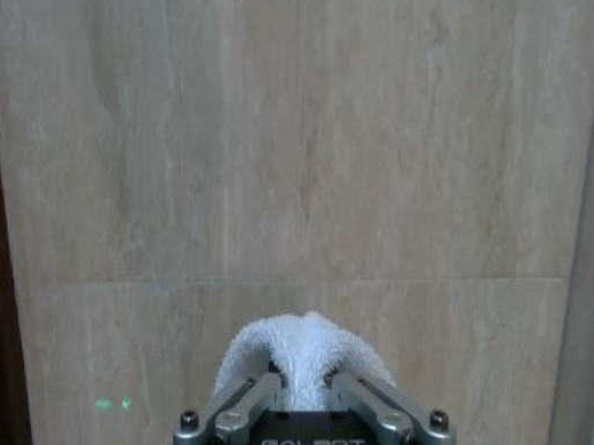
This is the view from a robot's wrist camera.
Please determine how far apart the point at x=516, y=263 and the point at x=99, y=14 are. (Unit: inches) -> 16.9 inches.
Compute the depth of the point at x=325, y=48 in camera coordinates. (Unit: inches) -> 13.4 inches.
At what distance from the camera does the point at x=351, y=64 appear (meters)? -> 0.342 meters.
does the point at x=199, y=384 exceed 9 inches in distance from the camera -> Yes.
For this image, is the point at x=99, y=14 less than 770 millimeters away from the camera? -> Yes.
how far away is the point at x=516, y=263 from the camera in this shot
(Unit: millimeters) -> 370 millimeters.
